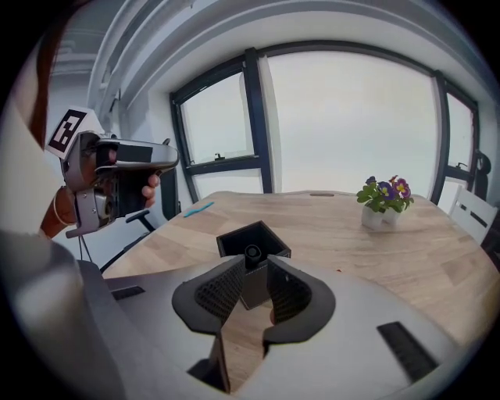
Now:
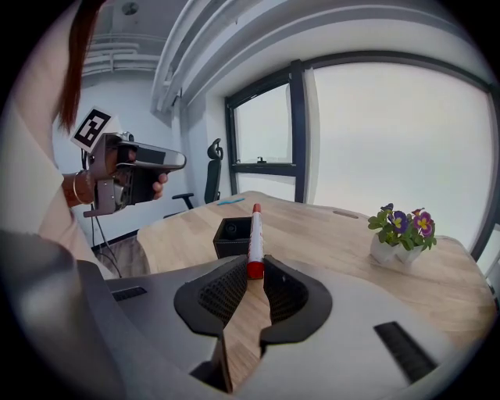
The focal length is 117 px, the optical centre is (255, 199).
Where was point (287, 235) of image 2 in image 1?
[282, 230]
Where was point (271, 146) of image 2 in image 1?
[228, 140]
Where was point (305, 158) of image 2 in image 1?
[267, 147]
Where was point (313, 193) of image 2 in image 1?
[280, 181]
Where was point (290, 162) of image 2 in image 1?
[251, 153]
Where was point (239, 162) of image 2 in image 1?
[193, 163]
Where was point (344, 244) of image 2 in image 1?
[337, 223]
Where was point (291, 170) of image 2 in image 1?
[254, 162]
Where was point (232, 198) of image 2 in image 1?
[198, 205]
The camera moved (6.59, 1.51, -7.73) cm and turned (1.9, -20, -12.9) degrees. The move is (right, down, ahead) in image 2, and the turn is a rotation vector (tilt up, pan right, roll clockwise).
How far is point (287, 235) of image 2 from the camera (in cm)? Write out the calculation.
In image 1: (282, 230)
Lens distortion: small
Without the rotation = (282, 230) rotated by (-1.9, 20, 12.9) degrees = (321, 250)
Disparity in x = 321 − 287 = 34 px
Pixels from centre = 321 − 255 = 66 px
Depth = (focal length × move right − pixels from centre × move ahead) ÷ disparity = (117 × 6.59 − 66 × (-7.73)) ÷ 34 = (771.03 − (-510.18)) ÷ 34 = 1281.21 ÷ 34 = 37.7 cm
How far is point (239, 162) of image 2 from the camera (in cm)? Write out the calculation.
In image 1: (193, 163)
Lens distortion: too large to triangulate
Depth by eye ≈ 142.2 cm
